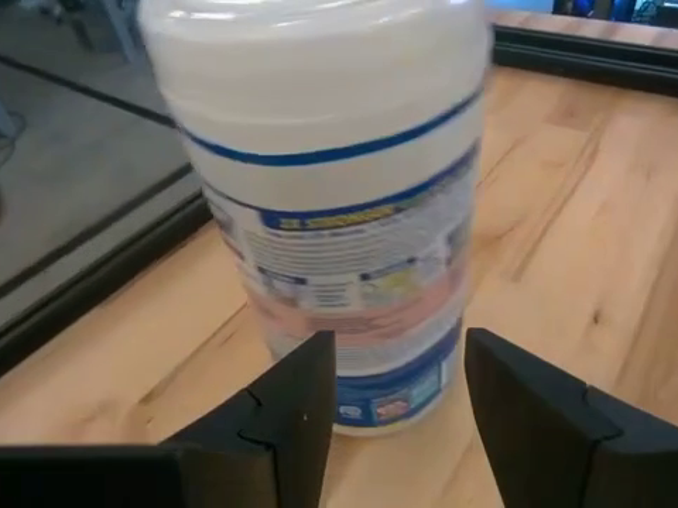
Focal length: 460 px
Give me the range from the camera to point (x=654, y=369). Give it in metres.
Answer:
0.250 m
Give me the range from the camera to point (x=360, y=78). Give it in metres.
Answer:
0.108 m
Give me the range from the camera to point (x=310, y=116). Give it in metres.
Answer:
0.113 m
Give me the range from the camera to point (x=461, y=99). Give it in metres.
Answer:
0.124 m
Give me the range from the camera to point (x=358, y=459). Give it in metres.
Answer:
0.241 m
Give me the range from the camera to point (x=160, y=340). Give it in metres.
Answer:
0.316 m
